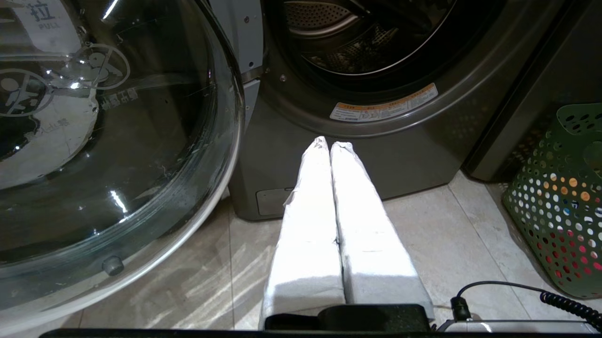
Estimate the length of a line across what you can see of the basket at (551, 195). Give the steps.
True size ≈ 38.5 cm
Endpoints: (551, 122), (551, 281)
Size in the image = 281 − 122 = 159 px
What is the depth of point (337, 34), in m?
1.016
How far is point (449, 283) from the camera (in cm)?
74.4
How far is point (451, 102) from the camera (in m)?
0.663
